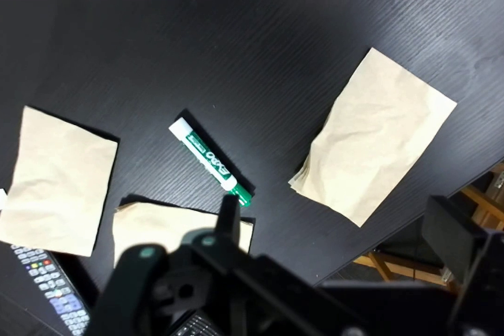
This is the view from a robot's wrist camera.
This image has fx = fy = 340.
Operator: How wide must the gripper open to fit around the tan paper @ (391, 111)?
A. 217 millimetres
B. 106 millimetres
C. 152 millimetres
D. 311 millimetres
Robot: B. 106 millimetres
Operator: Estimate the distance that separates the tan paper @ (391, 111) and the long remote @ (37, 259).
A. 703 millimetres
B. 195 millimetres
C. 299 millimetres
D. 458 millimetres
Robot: D. 458 millimetres
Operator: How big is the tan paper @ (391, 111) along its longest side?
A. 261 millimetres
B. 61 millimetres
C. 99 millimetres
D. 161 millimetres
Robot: D. 161 millimetres
